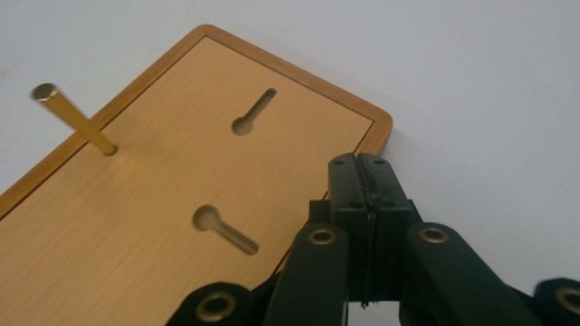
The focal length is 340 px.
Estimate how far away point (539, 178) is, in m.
0.17
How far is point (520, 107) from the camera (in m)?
0.20
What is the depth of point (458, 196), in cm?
16.7
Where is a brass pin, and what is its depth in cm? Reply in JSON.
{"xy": [47, 93], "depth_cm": 11.4}
